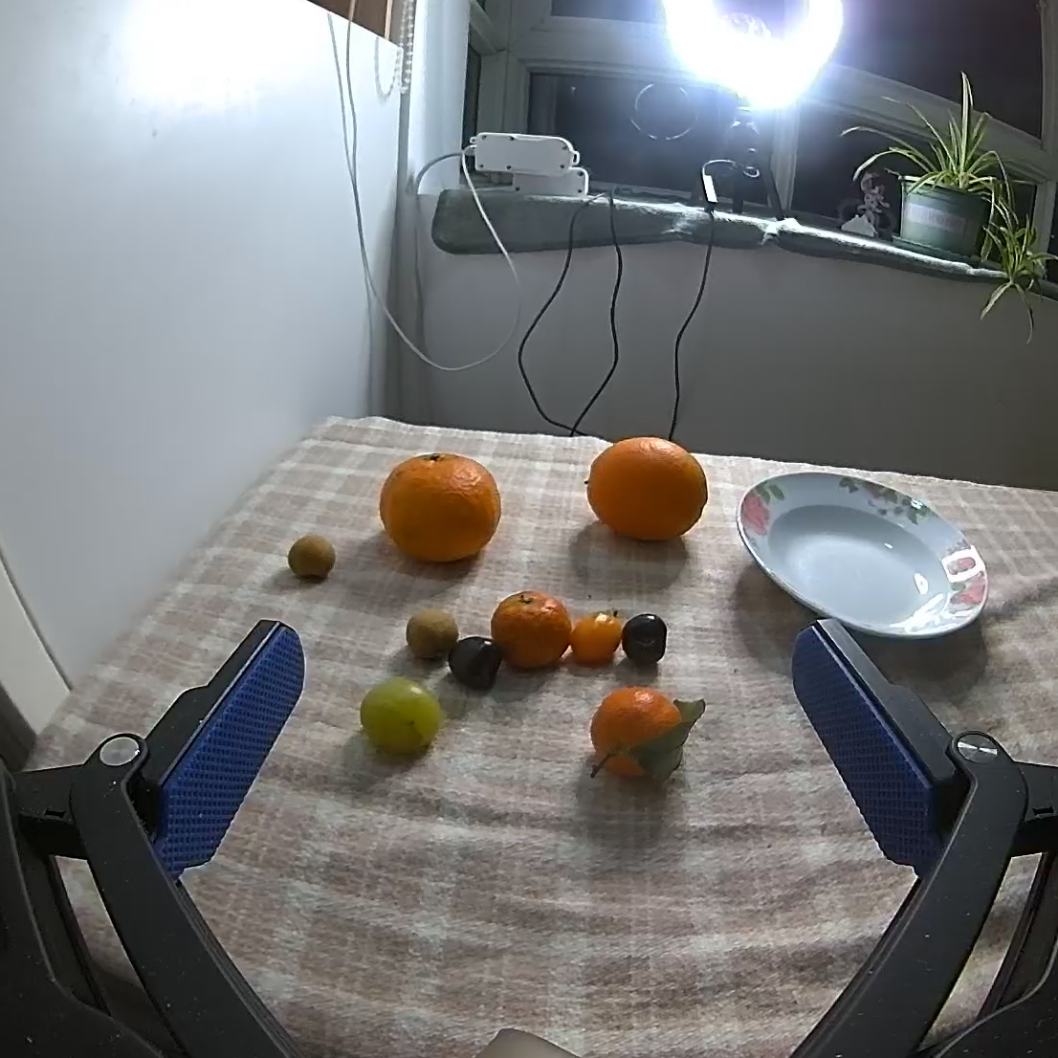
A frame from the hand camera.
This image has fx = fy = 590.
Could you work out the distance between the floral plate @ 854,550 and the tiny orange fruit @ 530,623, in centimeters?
The distance is about 24.4 centimetres.
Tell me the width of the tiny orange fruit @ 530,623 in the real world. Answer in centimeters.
roughly 3.8 centimetres
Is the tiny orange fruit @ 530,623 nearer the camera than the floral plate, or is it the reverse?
The tiny orange fruit is nearer.
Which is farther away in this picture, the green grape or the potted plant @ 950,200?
The more distant is the potted plant.
